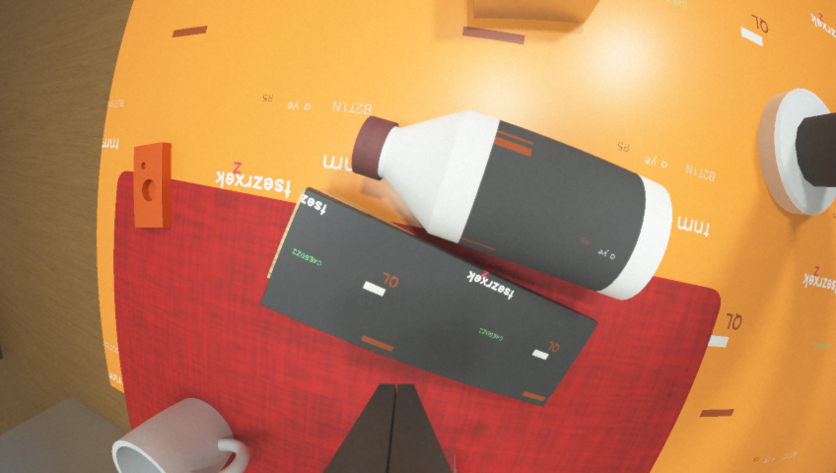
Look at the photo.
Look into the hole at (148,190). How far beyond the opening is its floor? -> 0.7 centimetres
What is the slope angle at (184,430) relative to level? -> 87 deg
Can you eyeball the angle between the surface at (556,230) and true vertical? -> 73 deg
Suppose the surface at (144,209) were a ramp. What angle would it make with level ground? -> 0 deg
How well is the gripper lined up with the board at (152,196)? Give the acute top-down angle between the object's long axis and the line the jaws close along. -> 88 deg
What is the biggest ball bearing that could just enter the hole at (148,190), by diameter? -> 1.6 centimetres
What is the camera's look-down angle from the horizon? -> 80 deg
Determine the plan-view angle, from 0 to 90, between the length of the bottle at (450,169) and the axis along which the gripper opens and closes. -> 20 deg
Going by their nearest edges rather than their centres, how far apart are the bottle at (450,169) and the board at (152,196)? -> 15.5 centimetres
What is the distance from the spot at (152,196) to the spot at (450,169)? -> 22.7 centimetres
